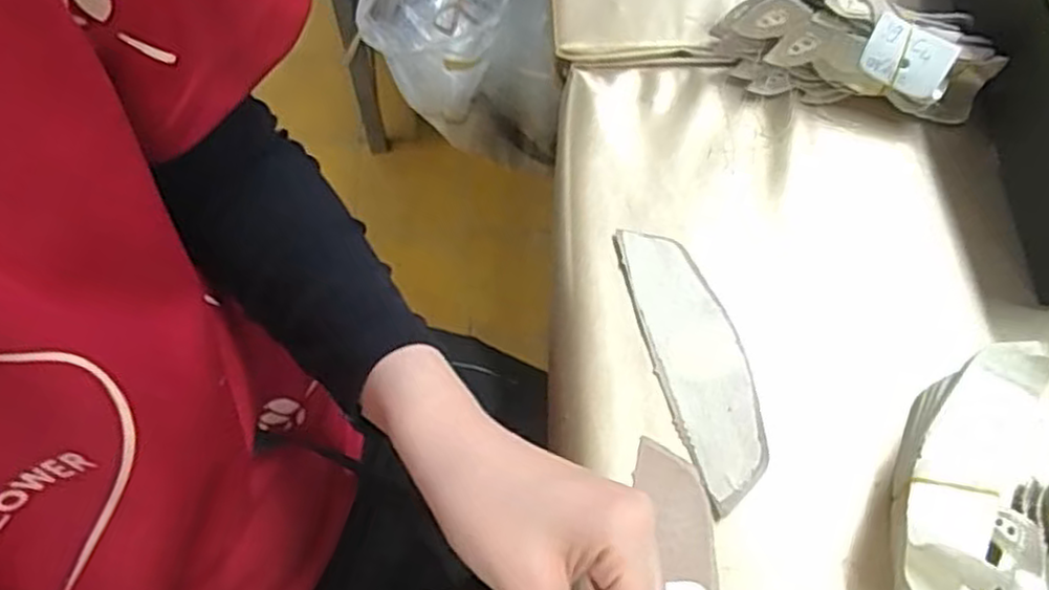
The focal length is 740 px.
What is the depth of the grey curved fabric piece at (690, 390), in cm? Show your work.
Edge pixels: (623, 228), (729, 514)
Real size ≈ 18.0 cm
Size in pixels = √((729 − 623)² + (514 − 228)²) = 305 px
Distance from the camera = focal length × real size ÷ size in pixels = 740 × 18.0 ÷ 305 = 43.7 cm
